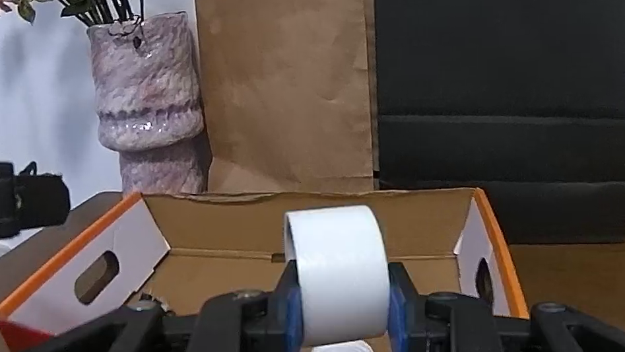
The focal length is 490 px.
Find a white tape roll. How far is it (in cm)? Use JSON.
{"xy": [335, 245], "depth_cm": 12.8}
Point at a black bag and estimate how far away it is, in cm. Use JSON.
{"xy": [507, 12], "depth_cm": 41.4}
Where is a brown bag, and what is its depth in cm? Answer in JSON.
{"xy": [280, 48], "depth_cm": 52.0}
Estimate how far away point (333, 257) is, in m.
0.12
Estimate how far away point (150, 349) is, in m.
0.08
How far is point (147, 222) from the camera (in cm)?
46.1
